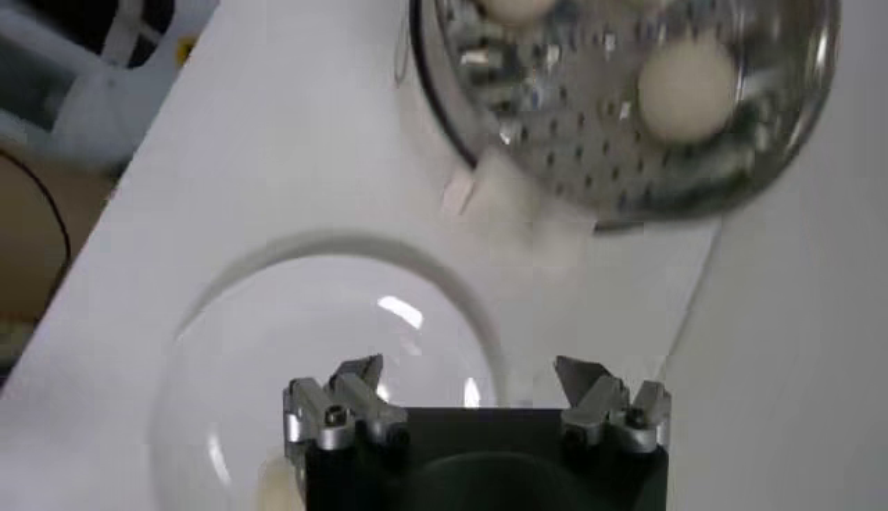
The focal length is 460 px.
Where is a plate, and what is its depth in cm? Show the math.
Location: (325, 308)
Edges: (149, 436), (454, 304)
Span in pixels = √((454 − 149)² + (436 − 304)²) = 332 px
Physical span ≈ 28.9 cm
Depth = focal length × physical span / span in pixels = 460 × 28.9 / 332 = 40.0 cm
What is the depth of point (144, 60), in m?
0.843
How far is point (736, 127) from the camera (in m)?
0.339
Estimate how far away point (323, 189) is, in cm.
44.2
